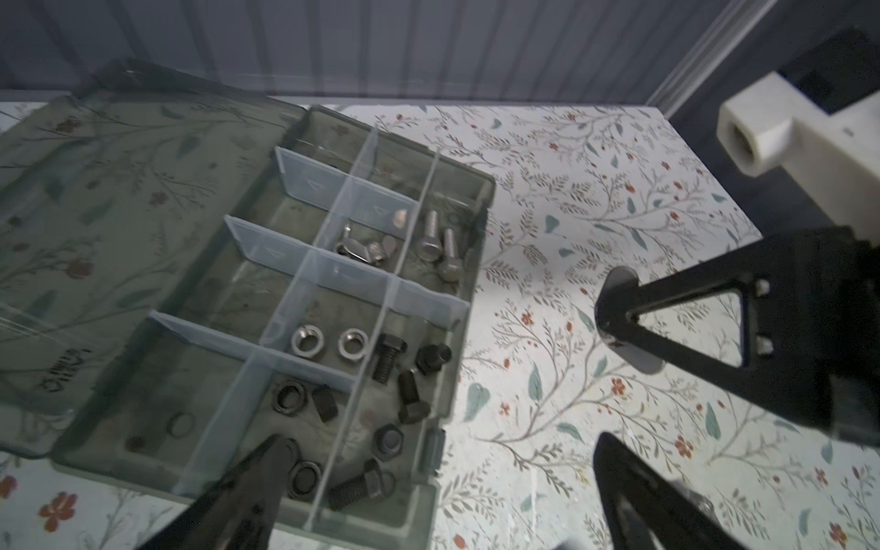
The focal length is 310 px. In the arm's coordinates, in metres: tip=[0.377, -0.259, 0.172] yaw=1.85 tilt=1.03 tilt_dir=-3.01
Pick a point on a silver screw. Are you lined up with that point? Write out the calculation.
Silver screw: at (429, 250)
Where the gripper would land if it went straight down: (387, 467)
Offset right in the image: about 0.024 m
Offset up in the image: about 0.167 m
Image right, in the arm's axes = (cos(yaw), sin(yaw)) = (cos(1.85), sin(1.85)) = (-0.276, 0.961)
Image up, in the arm's axes = (-sin(yaw), cos(yaw)) = (-0.961, -0.276)
Move = offset right * image right + offset up * image up = 0.024 * (-0.276, 0.961) + 0.167 * (-0.961, -0.276) = (-0.167, -0.023) m
Target = tip + move = (0.377, -0.259) + (-0.167, -0.023) = (0.210, -0.282) m
Length of the move = sqrt((-0.167)^2 + (-0.023)^2) = 0.169 m
Lined up (within 0.02 m)? 0.169 >= 0.02, so no
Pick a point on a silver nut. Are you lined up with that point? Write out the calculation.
Silver nut: at (307, 340)
Where the gripper would land if it went straight down: (387, 467)
Offset right in the image: about -0.072 m
Offset up in the image: about 0.083 m
Image right, in the arm's axes = (cos(yaw), sin(yaw)) = (cos(1.85), sin(1.85)) = (-0.276, 0.961)
Image up, in the arm's axes = (-sin(yaw), cos(yaw)) = (-0.961, -0.276)
Move = offset right * image right + offset up * image up = -0.072 * (-0.276, 0.961) + 0.083 * (-0.961, -0.276) = (-0.060, -0.092) m
Target = tip + move = (0.377, -0.259) + (-0.060, -0.092) = (0.317, -0.351) m
Length of the move = sqrt((-0.060)^2 + (-0.092)^2) = 0.110 m
Lined up (within 0.02 m)? 0.110 >= 0.02, so no
